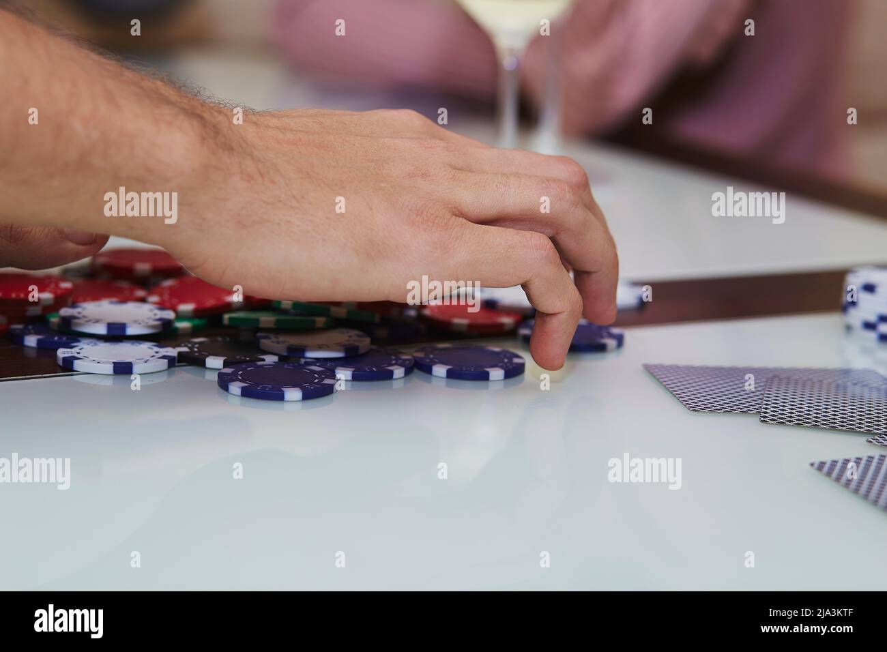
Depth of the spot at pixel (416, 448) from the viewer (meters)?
roughly 0.448 m
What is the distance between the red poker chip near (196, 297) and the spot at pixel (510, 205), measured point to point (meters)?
roughly 0.124 m
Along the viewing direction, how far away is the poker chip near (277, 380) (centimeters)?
roughly 48.3 cm
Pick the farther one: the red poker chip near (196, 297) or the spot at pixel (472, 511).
the red poker chip near (196, 297)
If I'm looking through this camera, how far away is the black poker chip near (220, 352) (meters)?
roughly 0.507 m
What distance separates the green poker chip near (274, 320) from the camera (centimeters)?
roughly 53.2 cm
